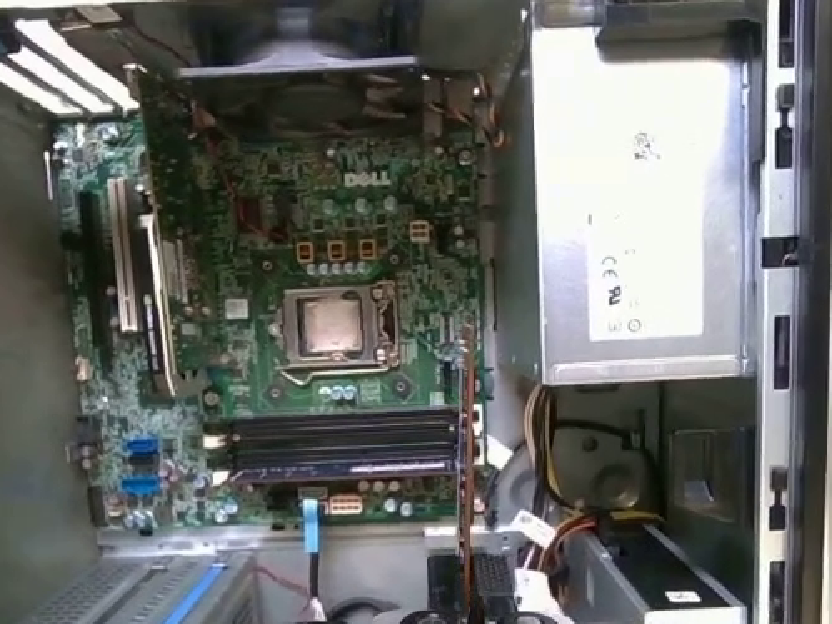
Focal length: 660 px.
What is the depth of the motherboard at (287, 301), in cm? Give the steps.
Physical size ≈ 24.4 cm
Edge pixels: (73, 312), (484, 292)
Size in the image = √((484 - 73)² + (312 - 292)²) = 411 px
Distance = focal length × physical size / size in the image = 660 × 24.4 / 411 = 39.2 cm
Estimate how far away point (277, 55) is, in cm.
23.8
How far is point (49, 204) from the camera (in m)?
0.375
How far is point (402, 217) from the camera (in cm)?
38.1
